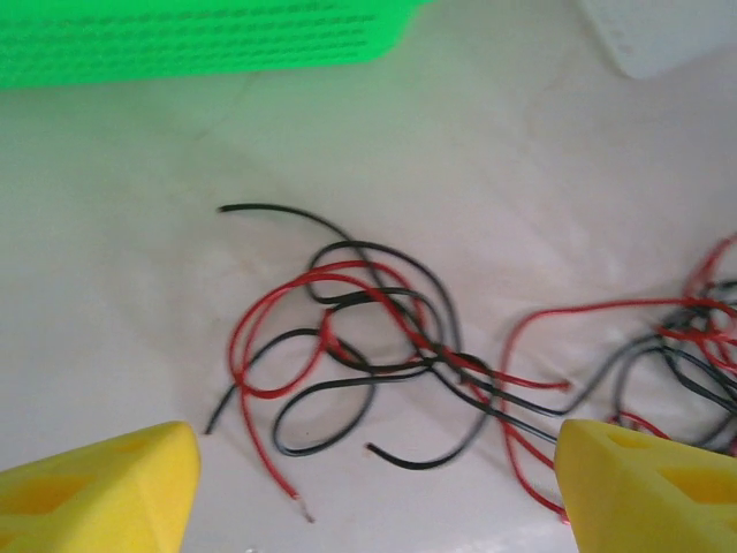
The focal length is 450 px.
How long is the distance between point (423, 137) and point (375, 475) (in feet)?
0.587

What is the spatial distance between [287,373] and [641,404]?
0.189m

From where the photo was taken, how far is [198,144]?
0.237m

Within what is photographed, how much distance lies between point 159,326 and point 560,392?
0.677ft

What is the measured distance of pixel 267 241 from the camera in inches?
9.15

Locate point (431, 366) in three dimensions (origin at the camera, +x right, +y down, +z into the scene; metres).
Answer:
(0.031, 0.046, 0.228)

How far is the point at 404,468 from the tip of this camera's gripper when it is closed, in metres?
0.141

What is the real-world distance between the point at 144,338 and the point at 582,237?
237mm

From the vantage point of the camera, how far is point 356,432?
8.71 inches

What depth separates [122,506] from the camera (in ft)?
0.224

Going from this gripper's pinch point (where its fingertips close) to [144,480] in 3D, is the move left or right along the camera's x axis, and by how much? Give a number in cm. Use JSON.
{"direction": "left", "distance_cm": 3.9}

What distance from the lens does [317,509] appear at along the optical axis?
21.3 centimetres

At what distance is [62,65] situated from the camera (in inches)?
8.05

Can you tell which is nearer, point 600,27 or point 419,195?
point 419,195

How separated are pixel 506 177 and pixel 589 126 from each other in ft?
0.211

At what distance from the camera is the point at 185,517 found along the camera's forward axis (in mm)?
90

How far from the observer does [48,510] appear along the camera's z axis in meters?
0.061

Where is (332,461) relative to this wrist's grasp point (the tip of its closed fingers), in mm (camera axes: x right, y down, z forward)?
(-19, 55, 124)

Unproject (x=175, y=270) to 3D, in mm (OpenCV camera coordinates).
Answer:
(-96, -3, 225)

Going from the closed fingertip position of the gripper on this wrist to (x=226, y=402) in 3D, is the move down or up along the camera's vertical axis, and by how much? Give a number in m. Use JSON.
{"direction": "down", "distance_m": 0.026}

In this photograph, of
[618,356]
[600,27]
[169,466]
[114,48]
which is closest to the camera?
[169,466]

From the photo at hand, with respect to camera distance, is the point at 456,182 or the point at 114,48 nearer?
the point at 114,48

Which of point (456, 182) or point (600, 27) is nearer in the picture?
point (456, 182)

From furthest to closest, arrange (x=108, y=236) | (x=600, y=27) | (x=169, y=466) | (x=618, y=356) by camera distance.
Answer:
(x=600, y=27)
(x=618, y=356)
(x=108, y=236)
(x=169, y=466)

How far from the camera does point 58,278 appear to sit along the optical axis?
217 mm

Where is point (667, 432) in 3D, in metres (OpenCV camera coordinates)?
(0.160, 0.084, 0.240)

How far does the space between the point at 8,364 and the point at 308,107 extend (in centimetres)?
19.3
